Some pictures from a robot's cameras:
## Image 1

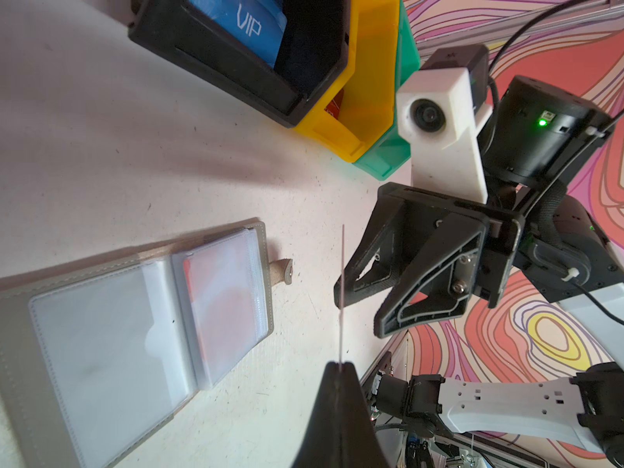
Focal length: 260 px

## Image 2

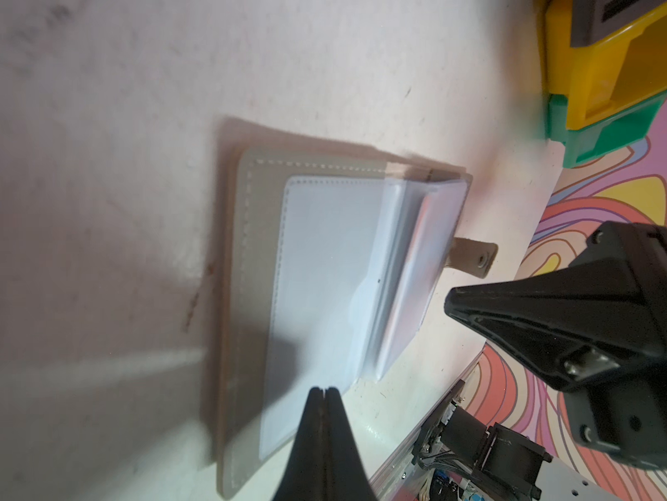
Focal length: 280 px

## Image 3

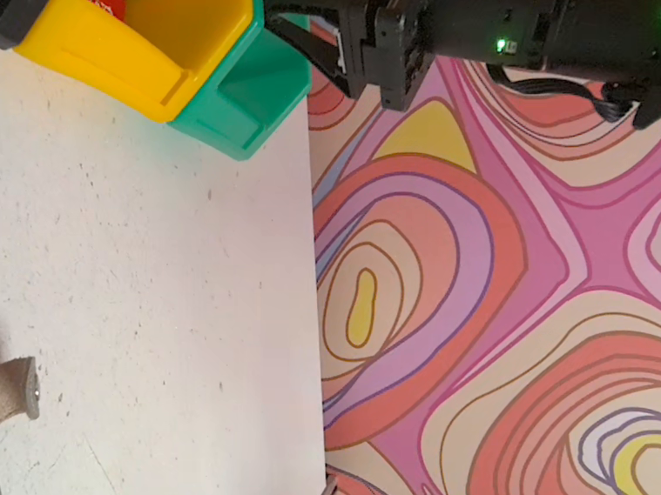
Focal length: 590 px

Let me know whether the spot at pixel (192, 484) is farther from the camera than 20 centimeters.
Yes.
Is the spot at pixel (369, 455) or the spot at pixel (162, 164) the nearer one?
Out of the spot at pixel (369, 455) and the spot at pixel (162, 164), closest to the camera is the spot at pixel (162, 164).
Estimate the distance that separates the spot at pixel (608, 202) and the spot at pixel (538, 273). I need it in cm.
The distance separating the spot at pixel (608, 202) and the spot at pixel (538, 273) is roughly 9 centimeters.
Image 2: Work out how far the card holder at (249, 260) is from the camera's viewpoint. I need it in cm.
Seen from the camera, the card holder at (249, 260) lies at a depth of 7 centimeters.
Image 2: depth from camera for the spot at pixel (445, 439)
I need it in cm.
The camera sees the spot at pixel (445, 439) at a depth of 45 centimeters.
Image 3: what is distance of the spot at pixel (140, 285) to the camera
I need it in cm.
Looking through the camera, the spot at pixel (140, 285) is about 33 centimeters away.
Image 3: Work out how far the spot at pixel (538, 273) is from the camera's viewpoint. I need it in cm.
The camera is separated from the spot at pixel (538, 273) by 75 centimeters.
